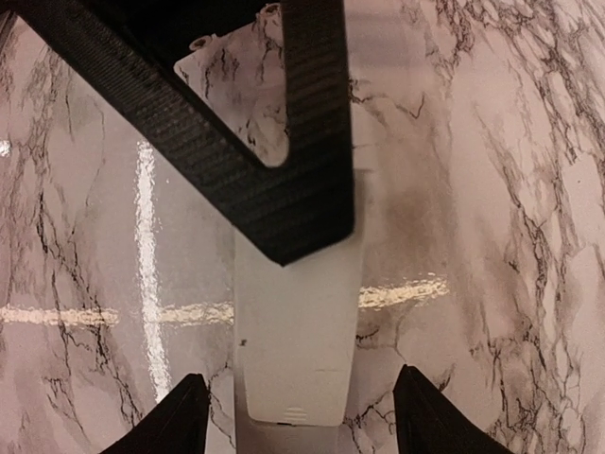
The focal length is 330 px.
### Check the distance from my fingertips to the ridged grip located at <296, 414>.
roughly 0.028 metres

